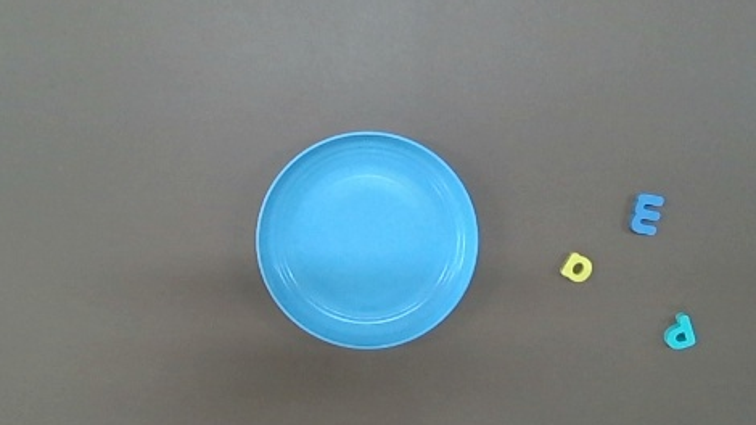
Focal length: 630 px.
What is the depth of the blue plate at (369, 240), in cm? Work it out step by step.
True span: about 19.7 cm
Edges: (256, 240), (478, 240)
Apparent span = 478 - 256 = 222 px
Depth = focal length * true span / apparent span = 630 * 19.7 / 222 = 55.9 cm
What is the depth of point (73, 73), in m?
0.562
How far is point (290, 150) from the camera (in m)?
0.569
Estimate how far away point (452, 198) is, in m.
0.557
